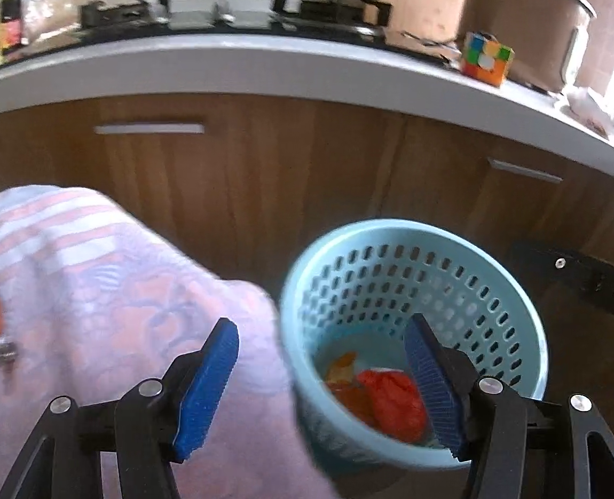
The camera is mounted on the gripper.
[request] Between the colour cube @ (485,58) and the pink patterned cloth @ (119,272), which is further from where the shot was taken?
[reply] the colour cube
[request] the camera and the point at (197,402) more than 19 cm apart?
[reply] no
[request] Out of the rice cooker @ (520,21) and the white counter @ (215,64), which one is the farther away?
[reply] the rice cooker
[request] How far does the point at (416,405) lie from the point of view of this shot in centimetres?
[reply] about 36.5 cm
